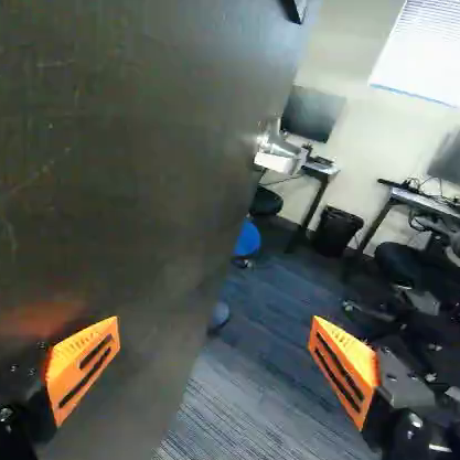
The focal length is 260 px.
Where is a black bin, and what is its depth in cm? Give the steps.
Location: (335, 232)
Edge pixels: (327, 256), (345, 210)
Span in the image = √((345 − 327)² + (256 − 210)²) = 49 px
Actual span ≈ 45.0 cm
Distance = focal length × actual span / span in the image = 260 × 45.0 / 49 = 238.8 cm
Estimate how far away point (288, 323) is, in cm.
161.9
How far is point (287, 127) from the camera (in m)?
2.474
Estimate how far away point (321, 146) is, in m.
2.482
